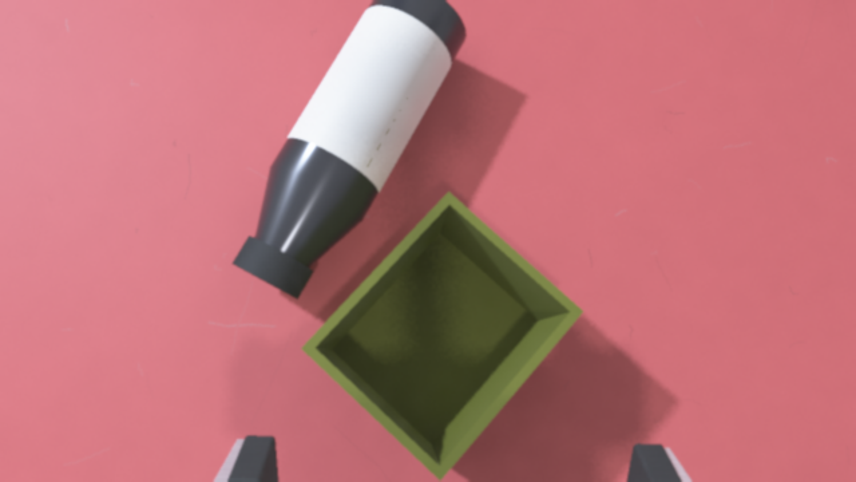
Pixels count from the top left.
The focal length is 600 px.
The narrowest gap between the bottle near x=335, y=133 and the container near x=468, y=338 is 2cm.
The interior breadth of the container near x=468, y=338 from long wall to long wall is 6cm.
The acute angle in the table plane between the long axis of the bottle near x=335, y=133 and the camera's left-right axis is 62 degrees.
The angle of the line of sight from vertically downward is 11 degrees.
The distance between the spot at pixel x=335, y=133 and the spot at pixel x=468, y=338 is 10cm.
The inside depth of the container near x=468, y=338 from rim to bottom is 5cm.
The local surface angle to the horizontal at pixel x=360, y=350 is 0 degrees.
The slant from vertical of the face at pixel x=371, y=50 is 75 degrees.
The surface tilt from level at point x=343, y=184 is 32 degrees.
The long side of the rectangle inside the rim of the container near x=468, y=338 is 7cm.
